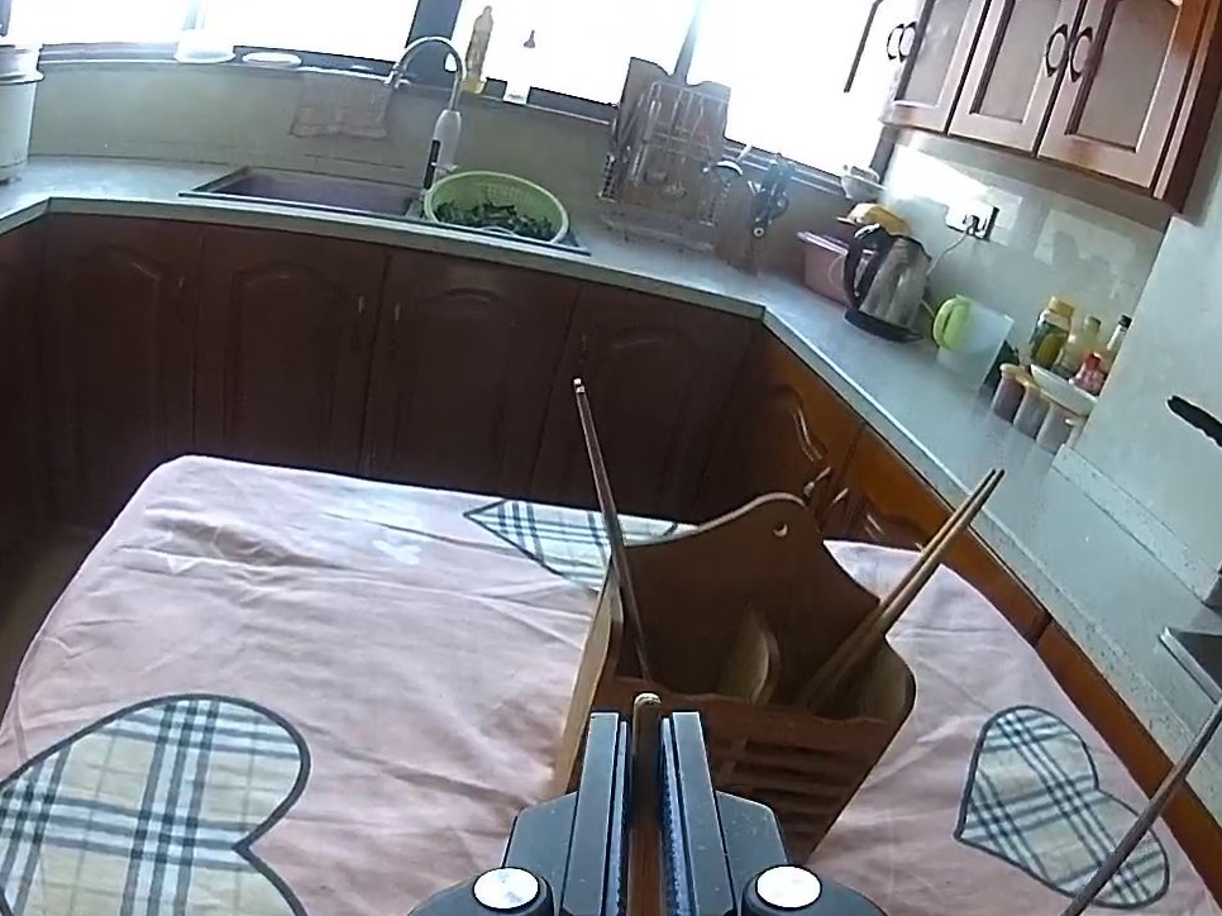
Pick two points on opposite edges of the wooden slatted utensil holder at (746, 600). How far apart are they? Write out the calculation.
Actual span: about 15.8 cm
Edge pixels: (595, 617), (908, 713)
Span in pixels = sqrt((908 - 595)^2 + (713 - 617)^2) = 327 px
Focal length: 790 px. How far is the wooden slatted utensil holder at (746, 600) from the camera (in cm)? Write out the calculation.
Distance from the camera = focal length * actual span / span in pixels = 790 * 15.8 / 327 = 38.2 cm
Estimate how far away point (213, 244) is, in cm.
117.7
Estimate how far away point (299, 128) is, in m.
1.523
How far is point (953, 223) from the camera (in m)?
1.792
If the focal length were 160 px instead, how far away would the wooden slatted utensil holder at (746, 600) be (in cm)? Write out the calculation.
Distance from the camera = focal length * actual span / span in pixels = 160 * 15.8 / 327 = 7.7 cm
